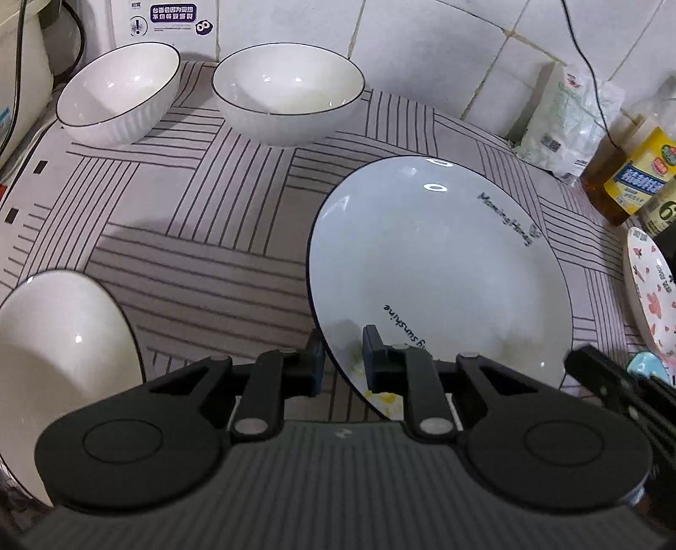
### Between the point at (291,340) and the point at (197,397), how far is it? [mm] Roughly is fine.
105 mm

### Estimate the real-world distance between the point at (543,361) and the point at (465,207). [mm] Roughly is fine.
119 mm

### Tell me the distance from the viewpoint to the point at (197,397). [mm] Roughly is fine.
69 mm

